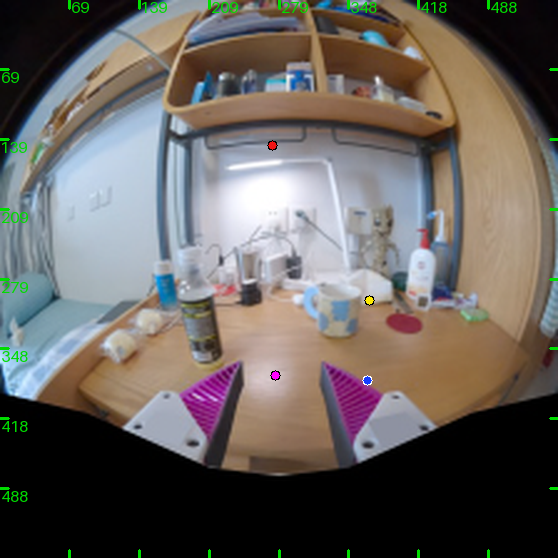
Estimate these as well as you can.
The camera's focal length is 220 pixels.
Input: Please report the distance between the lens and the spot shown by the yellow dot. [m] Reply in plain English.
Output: Its depth is about 0.527 metres.
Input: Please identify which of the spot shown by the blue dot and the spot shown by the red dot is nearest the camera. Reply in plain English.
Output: It's the spot shown by the blue dot.
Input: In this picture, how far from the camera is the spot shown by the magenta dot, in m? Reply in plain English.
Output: Around 0.305 metres.
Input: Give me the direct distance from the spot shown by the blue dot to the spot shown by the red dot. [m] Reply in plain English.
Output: It's about 0.720 metres.
